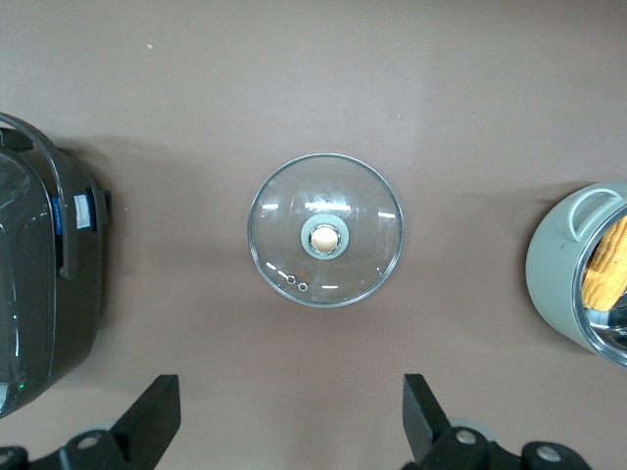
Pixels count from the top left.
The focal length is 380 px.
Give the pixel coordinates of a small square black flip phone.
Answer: not in the image
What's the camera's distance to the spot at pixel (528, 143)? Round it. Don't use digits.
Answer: fifty-six centimetres
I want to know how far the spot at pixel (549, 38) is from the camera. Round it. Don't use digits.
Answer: fifty-three centimetres
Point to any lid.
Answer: (325, 230)
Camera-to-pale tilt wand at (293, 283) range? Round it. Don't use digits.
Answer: no pale tilt wand in this image
